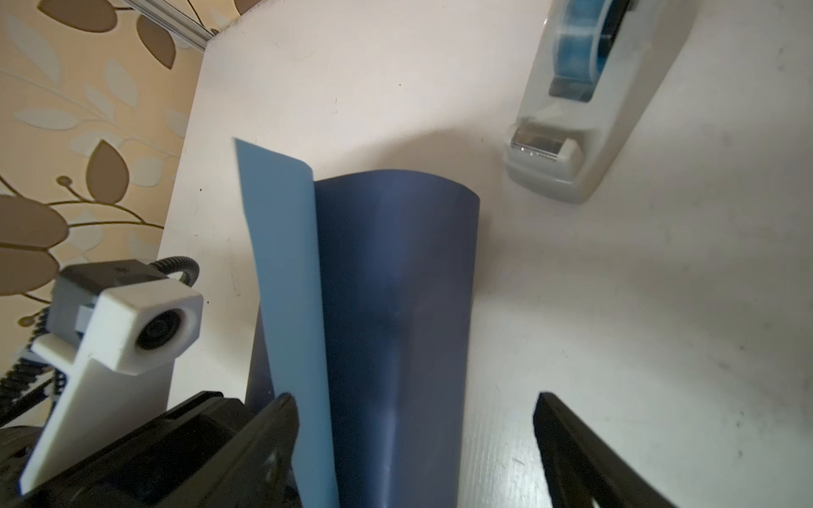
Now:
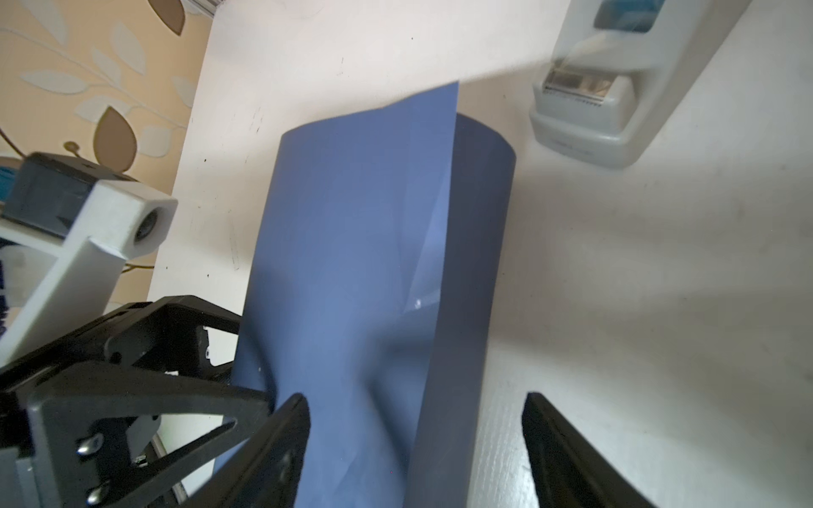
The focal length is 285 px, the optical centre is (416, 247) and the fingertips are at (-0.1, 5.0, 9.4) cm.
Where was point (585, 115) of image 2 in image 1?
[545, 166]
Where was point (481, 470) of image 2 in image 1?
[476, 465]
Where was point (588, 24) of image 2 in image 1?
[545, 92]
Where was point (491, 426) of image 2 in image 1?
[483, 426]
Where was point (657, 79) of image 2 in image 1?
[598, 138]
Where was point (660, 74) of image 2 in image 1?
[600, 134]
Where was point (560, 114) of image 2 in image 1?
[525, 163]
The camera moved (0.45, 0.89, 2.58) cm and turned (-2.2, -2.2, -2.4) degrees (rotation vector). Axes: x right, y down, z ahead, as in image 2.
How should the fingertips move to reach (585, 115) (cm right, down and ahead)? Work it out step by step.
Same point in image 1: (545, 166)
Lens distortion: small
With the camera's turn undone = (545, 166) rotated by (2.2, 2.2, 2.4) degrees = (564, 158)
Shift in y = 158 - 115 = 43 px
Pixels from centre = 158 - 247 = -89 px
Depth = (focal length * move down - pixels from centre * move ahead) / shift = (285 * 0.89 - (-89) * 2.58) / 43 = (253.65 - (-229.62)) / 43 = 483.27 / 43 = 11.2 cm
Right of the camera: about 6.6 cm
Down from the camera: about -4.9 cm
Offset = (right, down, depth) - fingertips = (6.6, -4.9, 11.2) - (-0.1, 5.0, 9.4) = (6.7, -9.9, 1.8) cm
Between the fingers? no
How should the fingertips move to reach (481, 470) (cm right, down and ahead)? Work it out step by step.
Same point in image 1: (476, 465)
Lens distortion: small
With the camera's turn undone = (476, 465) rotated by (2.2, 2.2, 2.4) degrees = (477, 452)
Shift in y = 452 - 470 = -18 px
Pixels from centre = 452 - 247 = 205 px
Depth = (focal length * move down - pixels from centre * move ahead) / shift = (285 * 0.89 - 205 * 2.58) / (-18) = (253.65 - 528.9) / (-18) = -275.25 / (-18) = 15.3 cm
Right of the camera: about 3.5 cm
Down from the camera: about 11.3 cm
Offset = (right, down, depth) - fingertips = (3.5, 11.3, 15.3) - (-0.1, 5.0, 9.4) = (3.6, 6.3, 5.9) cm
Between the fingers? no
